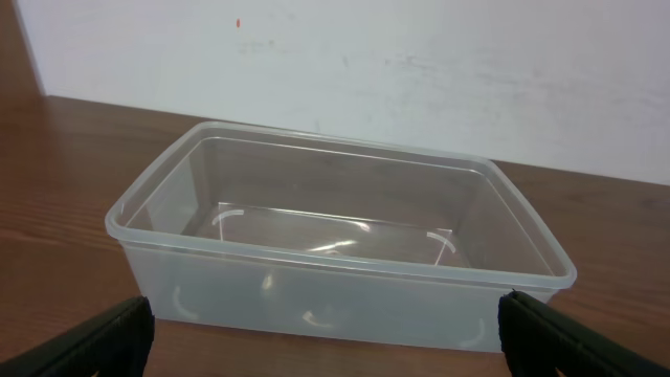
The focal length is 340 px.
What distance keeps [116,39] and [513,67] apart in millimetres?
643

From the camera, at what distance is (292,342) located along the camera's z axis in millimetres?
271

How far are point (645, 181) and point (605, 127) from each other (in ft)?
0.527

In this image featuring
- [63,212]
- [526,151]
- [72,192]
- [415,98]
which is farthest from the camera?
[526,151]

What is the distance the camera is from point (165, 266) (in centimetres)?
22.8

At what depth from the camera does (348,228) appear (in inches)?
15.87

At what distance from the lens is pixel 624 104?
0.565 metres

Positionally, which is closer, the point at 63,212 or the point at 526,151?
the point at 63,212

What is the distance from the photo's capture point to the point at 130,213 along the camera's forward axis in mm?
238

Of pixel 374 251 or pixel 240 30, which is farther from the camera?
pixel 240 30

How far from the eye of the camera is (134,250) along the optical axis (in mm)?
223

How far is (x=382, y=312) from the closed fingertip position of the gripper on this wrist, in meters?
0.175

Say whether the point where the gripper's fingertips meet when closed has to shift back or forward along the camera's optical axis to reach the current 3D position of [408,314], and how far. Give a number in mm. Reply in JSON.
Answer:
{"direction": "forward", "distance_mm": 162}

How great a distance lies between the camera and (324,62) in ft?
1.804

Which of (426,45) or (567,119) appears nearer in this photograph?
(426,45)

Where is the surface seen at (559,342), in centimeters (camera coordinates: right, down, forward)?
(4.6, 3.2, 7.0)

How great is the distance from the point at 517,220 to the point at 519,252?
2.9cm

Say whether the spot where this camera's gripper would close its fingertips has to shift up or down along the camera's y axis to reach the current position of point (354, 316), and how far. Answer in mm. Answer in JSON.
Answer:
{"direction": "down", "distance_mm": 65}

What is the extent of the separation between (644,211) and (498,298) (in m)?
0.485

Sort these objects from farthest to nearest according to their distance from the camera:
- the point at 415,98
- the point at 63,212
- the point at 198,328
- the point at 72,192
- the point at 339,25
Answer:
1. the point at 415,98
2. the point at 339,25
3. the point at 72,192
4. the point at 63,212
5. the point at 198,328

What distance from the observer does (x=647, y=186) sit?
2.059ft

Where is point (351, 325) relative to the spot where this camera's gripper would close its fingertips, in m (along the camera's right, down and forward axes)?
(0.011, 0.074, 0.175)

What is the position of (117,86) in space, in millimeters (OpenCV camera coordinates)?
(-386, -181, 591)

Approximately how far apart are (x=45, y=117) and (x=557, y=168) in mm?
891

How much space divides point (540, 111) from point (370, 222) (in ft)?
1.268

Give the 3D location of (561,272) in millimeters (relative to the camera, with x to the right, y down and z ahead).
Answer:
(157, 59, 237)

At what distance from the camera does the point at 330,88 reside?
0.571 metres
